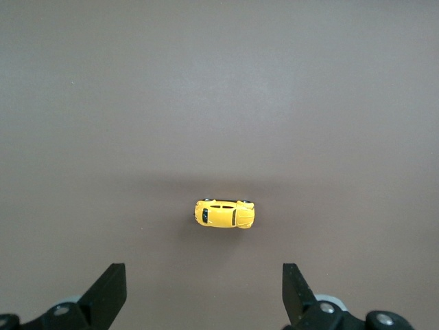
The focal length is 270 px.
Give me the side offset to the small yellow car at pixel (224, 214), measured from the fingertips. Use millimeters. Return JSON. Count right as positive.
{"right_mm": 15}
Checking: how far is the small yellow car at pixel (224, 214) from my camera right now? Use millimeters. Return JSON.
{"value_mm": 447}
